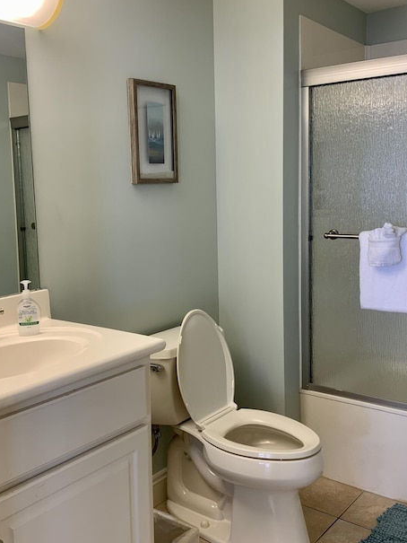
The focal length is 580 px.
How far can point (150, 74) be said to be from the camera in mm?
2296

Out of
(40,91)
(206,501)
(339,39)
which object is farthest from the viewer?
(339,39)

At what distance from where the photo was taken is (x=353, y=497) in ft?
8.23

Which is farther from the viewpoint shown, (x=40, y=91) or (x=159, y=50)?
(x=159, y=50)

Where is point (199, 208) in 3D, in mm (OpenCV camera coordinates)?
(-18, -283, 2606)

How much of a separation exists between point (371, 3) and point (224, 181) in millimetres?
1242

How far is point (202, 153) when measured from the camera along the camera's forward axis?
8.53ft

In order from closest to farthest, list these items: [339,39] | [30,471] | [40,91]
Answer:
1. [30,471]
2. [40,91]
3. [339,39]

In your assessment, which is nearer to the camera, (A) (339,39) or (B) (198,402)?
(B) (198,402)

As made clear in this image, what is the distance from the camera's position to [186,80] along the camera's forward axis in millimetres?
2480

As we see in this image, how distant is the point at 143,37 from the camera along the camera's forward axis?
2255 mm

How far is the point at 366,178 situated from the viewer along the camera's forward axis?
256 centimetres

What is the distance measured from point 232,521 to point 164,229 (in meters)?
1.16

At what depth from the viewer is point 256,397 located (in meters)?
2.68

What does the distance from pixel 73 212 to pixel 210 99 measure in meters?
0.94

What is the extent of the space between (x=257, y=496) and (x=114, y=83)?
1.58 meters

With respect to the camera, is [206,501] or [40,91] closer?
[40,91]

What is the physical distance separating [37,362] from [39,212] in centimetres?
53

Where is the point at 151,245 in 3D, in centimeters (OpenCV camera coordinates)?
(-21, -11, 237)

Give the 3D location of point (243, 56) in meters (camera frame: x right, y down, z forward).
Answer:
(0.18, -0.94, 2.54)

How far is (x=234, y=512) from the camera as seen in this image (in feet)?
7.03

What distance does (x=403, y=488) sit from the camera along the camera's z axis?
8.09 ft

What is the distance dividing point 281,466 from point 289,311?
807 millimetres
